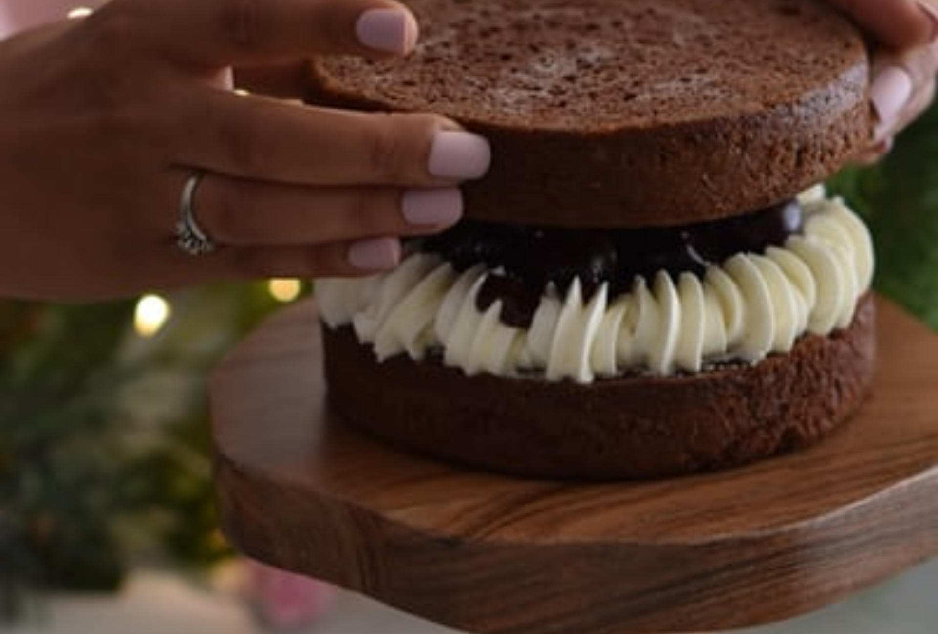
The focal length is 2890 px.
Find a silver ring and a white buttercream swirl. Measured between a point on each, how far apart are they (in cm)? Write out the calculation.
Silver ring: pixel (189, 223), depth ≈ 73.8 cm
White buttercream swirl: pixel (624, 321), depth ≈ 78.0 cm
Gap across the image ≈ 11.6 cm
Depth gap = 78.0 - 73.8 = 4.2 cm
Total distance = √(gap across the image² + depth gap²) = √(11.6² + 4.2²) = 12.3 cm
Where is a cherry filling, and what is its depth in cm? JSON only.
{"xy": [601, 255], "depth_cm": 78.0}
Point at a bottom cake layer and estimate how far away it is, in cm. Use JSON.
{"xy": [607, 407], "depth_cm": 77.8}
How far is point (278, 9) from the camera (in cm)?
72.0
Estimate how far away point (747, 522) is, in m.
0.749
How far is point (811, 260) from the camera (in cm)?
81.2
